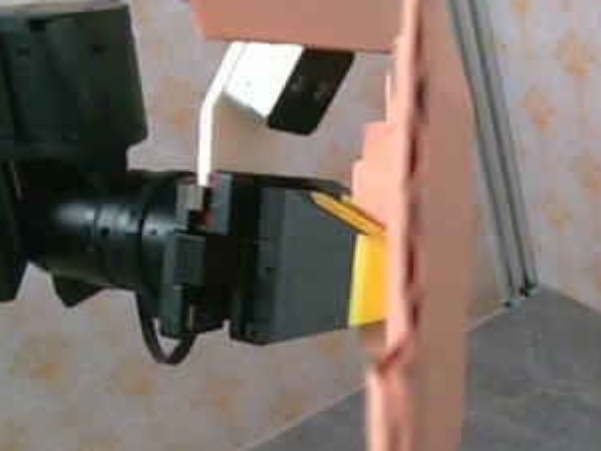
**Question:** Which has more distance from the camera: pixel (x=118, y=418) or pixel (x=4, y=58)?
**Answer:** Pixel (x=118, y=418).

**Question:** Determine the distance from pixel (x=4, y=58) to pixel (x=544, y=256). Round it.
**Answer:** 74 cm.

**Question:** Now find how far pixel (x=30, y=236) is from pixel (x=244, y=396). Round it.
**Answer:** 56 cm.

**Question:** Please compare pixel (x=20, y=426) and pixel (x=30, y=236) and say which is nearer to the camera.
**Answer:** Pixel (x=30, y=236).

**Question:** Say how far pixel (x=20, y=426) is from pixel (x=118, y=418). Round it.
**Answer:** 9 cm.

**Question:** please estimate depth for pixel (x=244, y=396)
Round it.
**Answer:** 89 cm.

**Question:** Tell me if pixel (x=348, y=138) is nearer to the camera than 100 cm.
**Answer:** Yes.

